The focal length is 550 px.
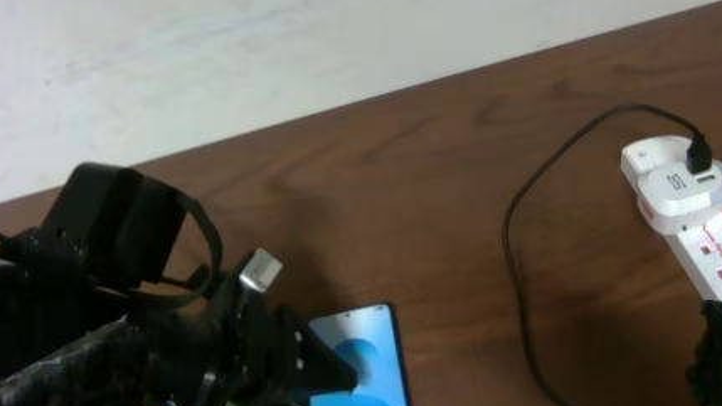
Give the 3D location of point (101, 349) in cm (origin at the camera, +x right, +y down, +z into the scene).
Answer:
(-3.9, 2.2, 8.7)

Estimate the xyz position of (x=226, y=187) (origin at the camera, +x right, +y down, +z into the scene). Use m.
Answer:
(-0.157, -0.019, 0.662)

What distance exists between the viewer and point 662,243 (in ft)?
1.431

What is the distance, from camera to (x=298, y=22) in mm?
596

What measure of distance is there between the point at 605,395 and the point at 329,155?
0.387 m

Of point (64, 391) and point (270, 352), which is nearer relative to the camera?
point (64, 391)

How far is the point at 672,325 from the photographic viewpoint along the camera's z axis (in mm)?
392

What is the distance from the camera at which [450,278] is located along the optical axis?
482 millimetres

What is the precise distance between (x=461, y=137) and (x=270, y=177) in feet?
0.746

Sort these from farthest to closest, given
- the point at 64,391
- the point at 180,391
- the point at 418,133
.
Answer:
the point at 418,133 > the point at 180,391 > the point at 64,391

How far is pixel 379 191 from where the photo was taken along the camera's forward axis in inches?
22.80

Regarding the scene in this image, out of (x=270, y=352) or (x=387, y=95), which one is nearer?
(x=270, y=352)

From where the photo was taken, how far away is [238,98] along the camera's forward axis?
2.166ft

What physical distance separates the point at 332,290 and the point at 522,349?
181 mm

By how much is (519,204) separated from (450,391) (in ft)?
0.617

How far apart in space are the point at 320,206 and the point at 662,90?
1.260ft

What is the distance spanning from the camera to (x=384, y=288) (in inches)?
19.60

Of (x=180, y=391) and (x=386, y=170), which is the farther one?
(x=386, y=170)

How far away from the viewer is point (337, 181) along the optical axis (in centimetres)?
60.9

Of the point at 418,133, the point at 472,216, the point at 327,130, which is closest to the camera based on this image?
the point at 472,216

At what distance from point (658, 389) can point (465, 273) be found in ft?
0.573

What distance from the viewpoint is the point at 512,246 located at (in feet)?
1.581

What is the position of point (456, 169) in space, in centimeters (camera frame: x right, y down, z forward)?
(10.1, -3.5, 56.5)
